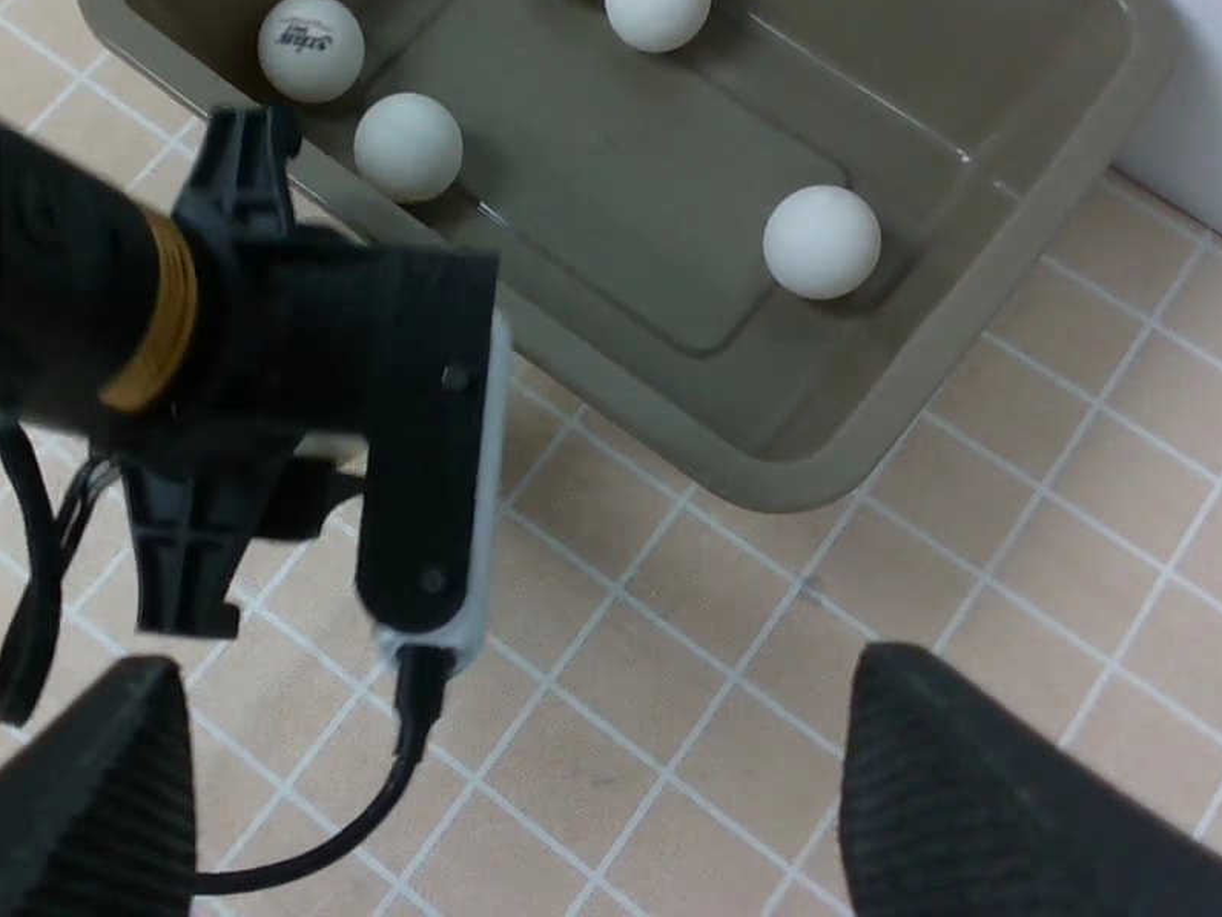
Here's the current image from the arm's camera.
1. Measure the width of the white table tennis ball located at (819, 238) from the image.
roughly 4.0cm
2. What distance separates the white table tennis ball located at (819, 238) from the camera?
roughly 48.8cm
